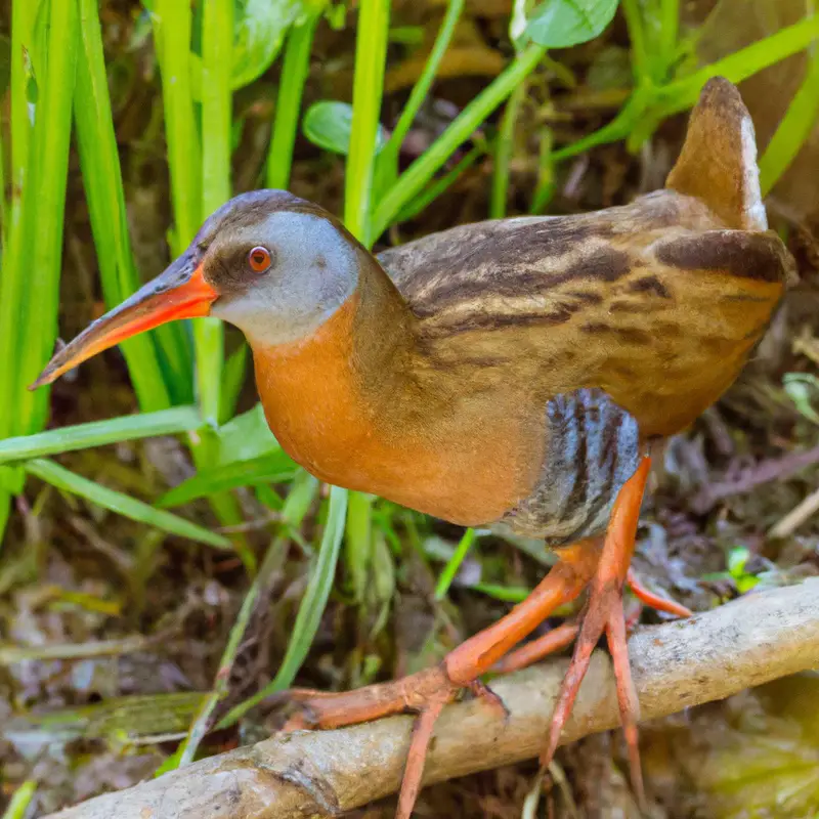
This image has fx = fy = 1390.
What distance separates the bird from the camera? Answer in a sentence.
I'd estimate 318 millimeters.
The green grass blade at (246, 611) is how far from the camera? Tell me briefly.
Close to 387 millimeters.
